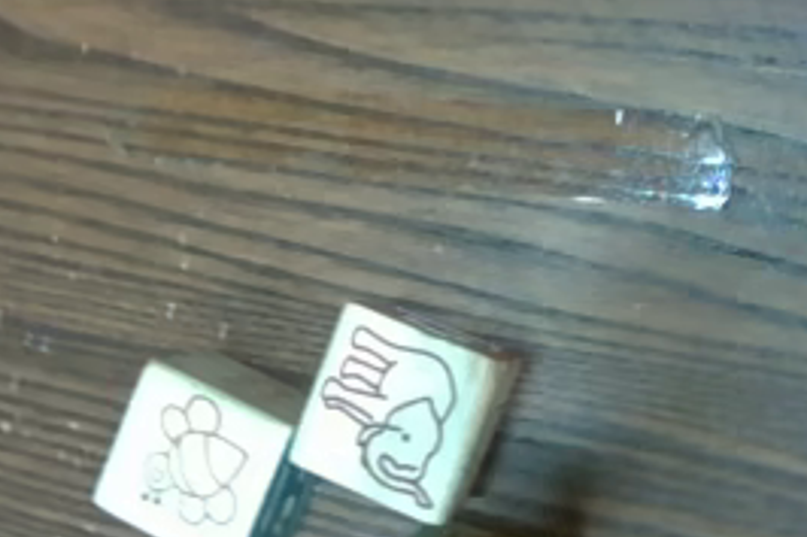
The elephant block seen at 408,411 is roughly 3.2 cm across.
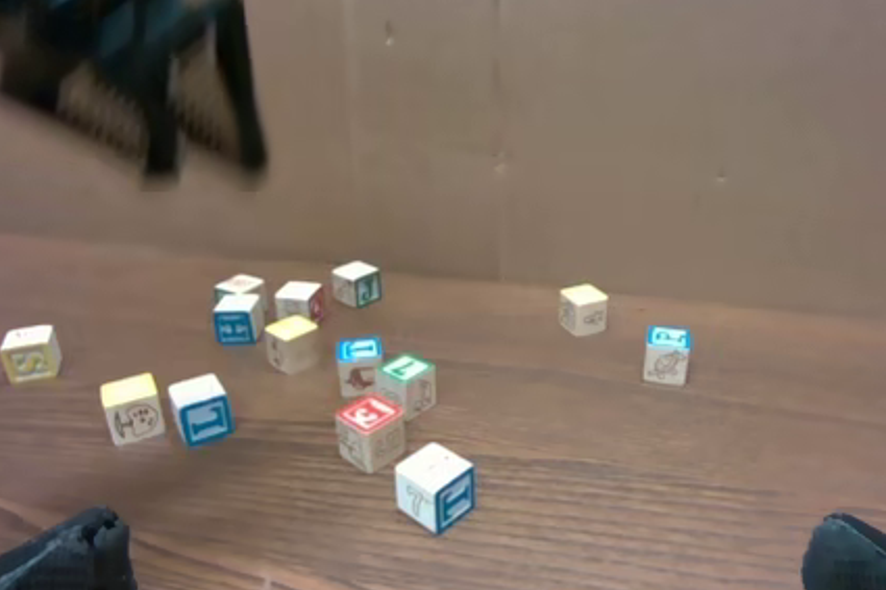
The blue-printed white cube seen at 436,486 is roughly 4.4 cm across.
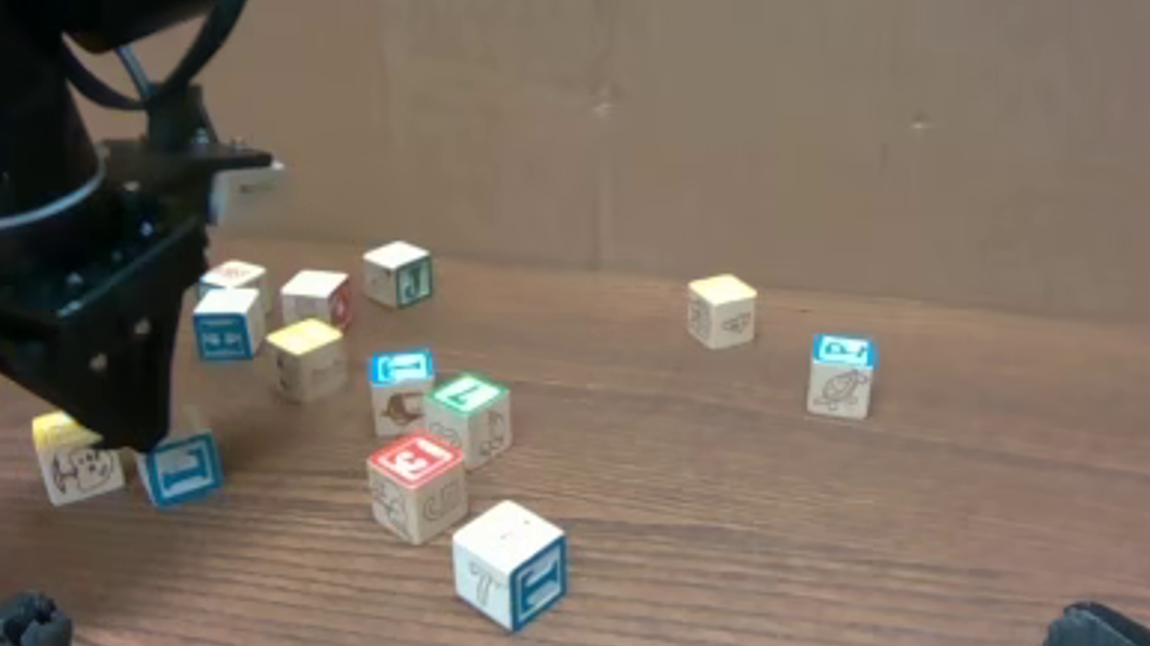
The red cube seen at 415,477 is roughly 4.1 cm across.
